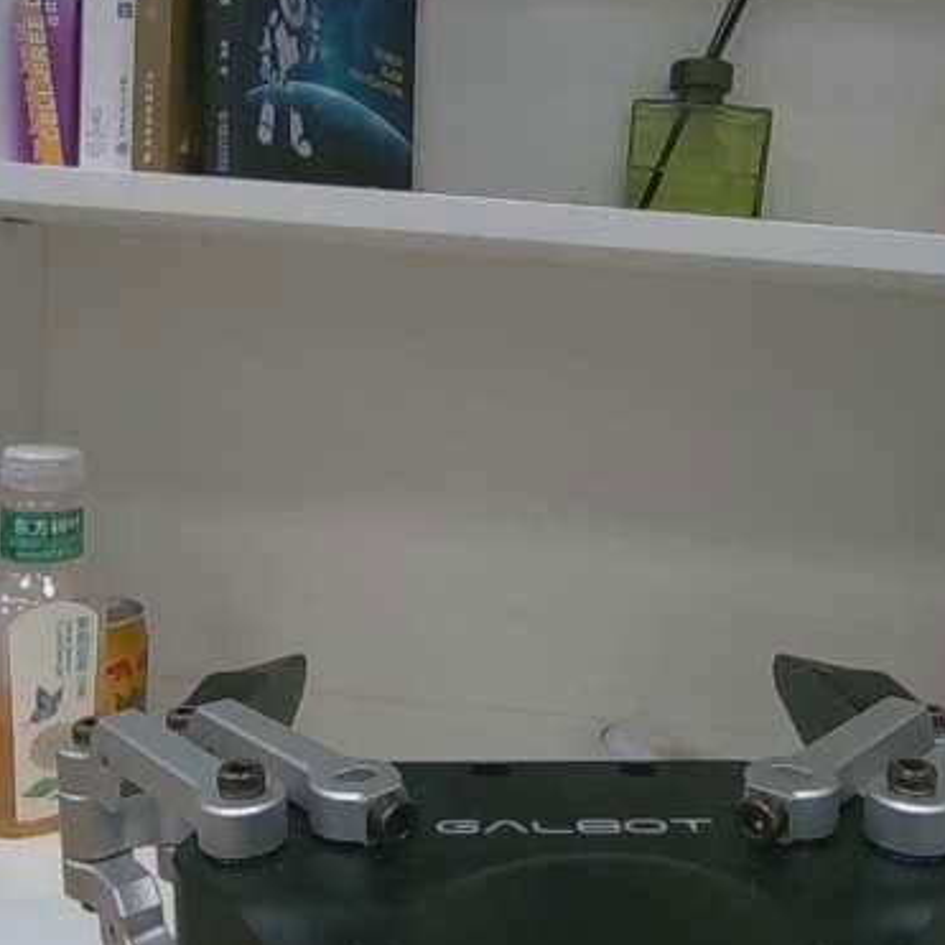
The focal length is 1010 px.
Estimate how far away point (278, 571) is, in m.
0.731
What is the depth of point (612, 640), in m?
0.728
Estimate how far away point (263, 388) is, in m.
0.711
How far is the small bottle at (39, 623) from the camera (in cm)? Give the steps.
Actual span ≈ 20.2 cm
Edge pixels: (39, 447), (39, 831)
Span in pixels = 831 − 447 = 384 px
Depth = focal length × actual span ÷ span in pixels = 1010 × 20.2 ÷ 384 = 53.1 cm
